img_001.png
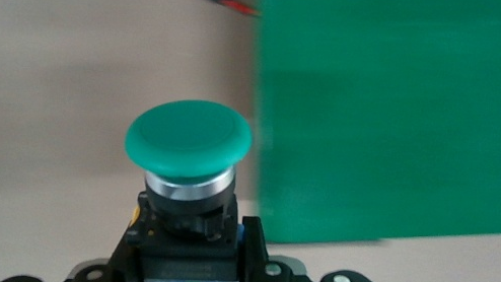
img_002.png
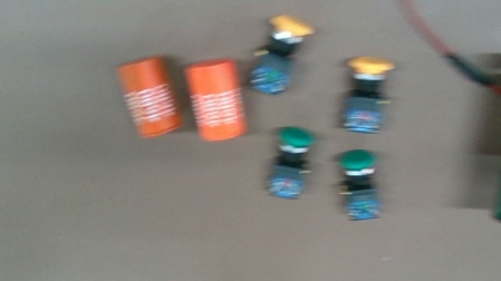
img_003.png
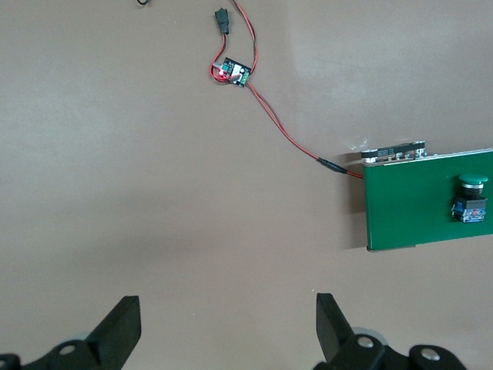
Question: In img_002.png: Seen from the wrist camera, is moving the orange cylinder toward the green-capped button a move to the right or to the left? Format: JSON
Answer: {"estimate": "right"}

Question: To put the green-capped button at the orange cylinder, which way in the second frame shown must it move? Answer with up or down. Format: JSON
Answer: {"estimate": "up"}

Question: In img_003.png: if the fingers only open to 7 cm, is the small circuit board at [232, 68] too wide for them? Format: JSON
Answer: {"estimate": false}

